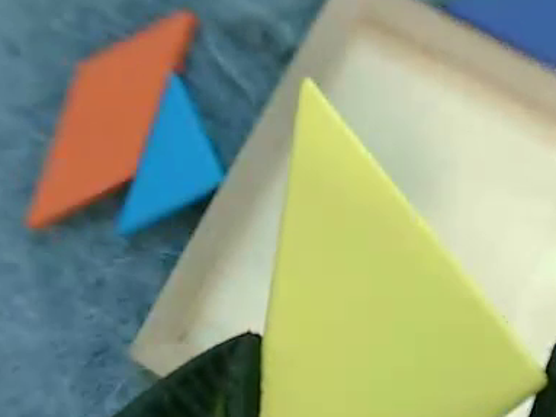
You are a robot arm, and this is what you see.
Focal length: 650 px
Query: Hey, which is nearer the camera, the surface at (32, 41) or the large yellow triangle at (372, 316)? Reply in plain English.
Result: When the surface at (32, 41) and the large yellow triangle at (372, 316) are compared by distance to the camera, the closer is the large yellow triangle at (372, 316).
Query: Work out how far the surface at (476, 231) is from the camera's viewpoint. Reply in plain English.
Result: Measured from the camera, the surface at (476, 231) is 17.3 centimetres away.
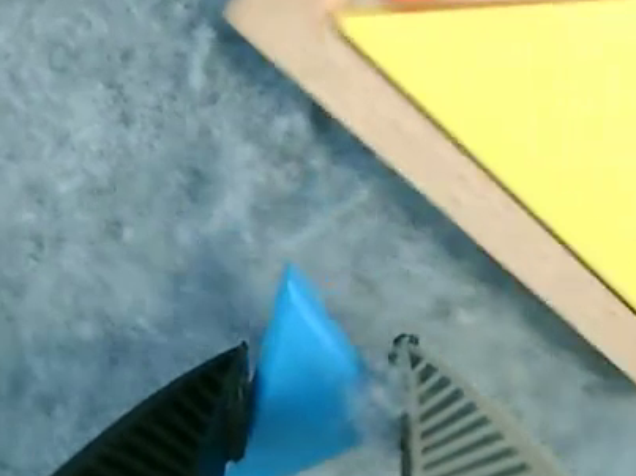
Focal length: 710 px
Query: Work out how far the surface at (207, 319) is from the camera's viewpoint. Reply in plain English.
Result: Measured from the camera, the surface at (207, 319) is 14.2 centimetres away.
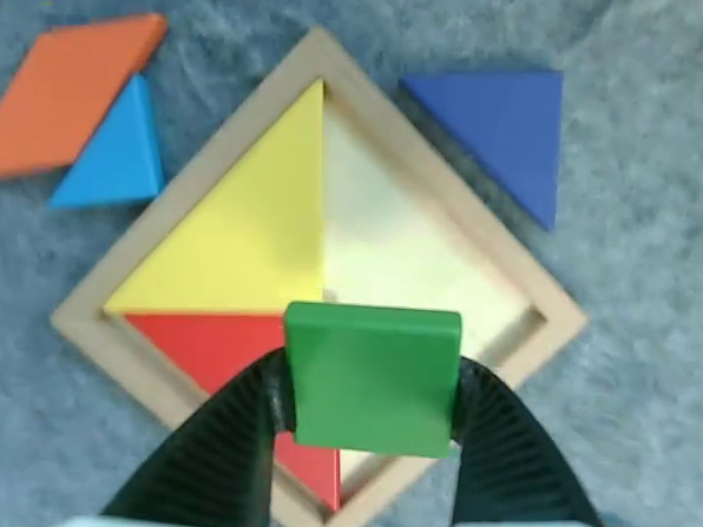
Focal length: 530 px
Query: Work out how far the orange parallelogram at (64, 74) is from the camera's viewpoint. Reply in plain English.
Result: Measured from the camera, the orange parallelogram at (64, 74) is 15.5 centimetres away.
